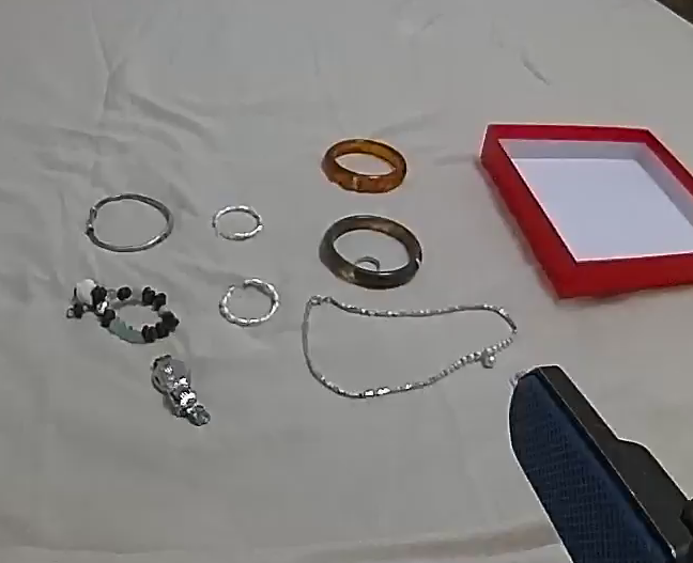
Quick one: the spot at (36, 4) or the spot at (692, 310), which is farther out from the camera?
spot at (36, 4)
Say how much deeper the spot at (243, 201) sits than the spot at (251, 444). (in cm) No need to be exact.
17
For this image, determine the depth of the spot at (664, 373). (in cm) No need to be exact.
46
